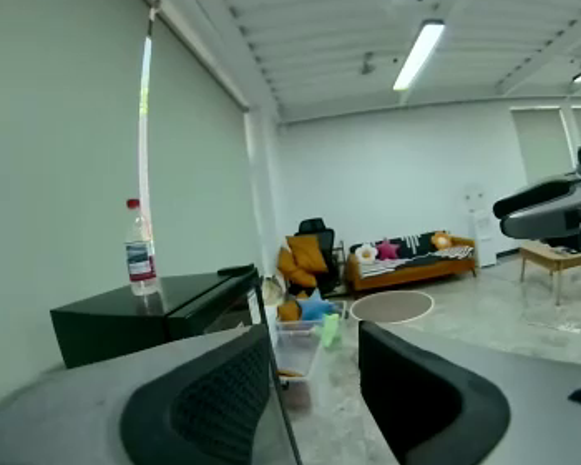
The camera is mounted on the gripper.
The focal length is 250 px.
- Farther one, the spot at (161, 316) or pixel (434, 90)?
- pixel (434, 90)
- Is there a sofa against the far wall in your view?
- Yes, there is.
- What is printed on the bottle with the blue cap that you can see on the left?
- The bottle on the left has a red cap, not a blue one, and I can't make out the print on its label.
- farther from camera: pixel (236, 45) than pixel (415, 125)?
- no
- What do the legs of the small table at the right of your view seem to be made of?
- They seem to be made of light-coloured wood.
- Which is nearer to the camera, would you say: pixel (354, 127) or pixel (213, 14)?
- pixel (213, 14)
